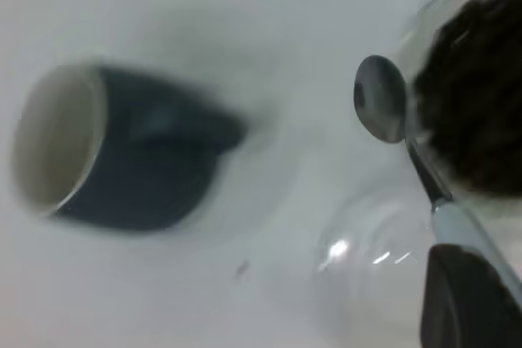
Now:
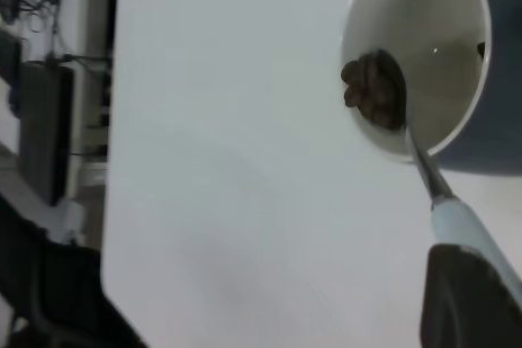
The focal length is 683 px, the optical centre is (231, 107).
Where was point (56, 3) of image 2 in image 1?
out of view
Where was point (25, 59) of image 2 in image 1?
out of view
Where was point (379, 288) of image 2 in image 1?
[34, 328]
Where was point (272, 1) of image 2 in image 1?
out of view
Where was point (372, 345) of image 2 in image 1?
out of view
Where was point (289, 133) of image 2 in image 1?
out of view
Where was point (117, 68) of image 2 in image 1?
out of view
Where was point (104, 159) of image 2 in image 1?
out of view
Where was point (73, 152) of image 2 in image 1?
out of view
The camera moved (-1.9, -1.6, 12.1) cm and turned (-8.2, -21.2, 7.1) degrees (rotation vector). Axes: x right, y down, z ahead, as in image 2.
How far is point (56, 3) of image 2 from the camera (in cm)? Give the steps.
In image 1: out of view, so can't triangulate
Depth ≈ 131.1 cm
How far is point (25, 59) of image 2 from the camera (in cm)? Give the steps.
In image 1: out of view, so can't triangulate
Depth ≈ 154.8 cm
